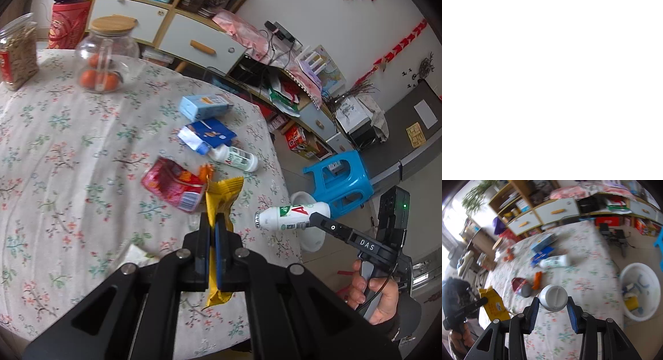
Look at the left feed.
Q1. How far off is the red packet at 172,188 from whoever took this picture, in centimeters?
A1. roughly 22.9 cm

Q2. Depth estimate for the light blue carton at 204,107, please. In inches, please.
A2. roughly 12.3 in

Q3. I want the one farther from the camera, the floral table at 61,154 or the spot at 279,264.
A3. the spot at 279,264

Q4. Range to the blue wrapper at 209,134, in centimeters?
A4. roughly 31.5 cm

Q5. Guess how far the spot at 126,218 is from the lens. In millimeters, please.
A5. roughly 202 mm

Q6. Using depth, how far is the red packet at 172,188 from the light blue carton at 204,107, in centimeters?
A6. roughly 17.3 cm

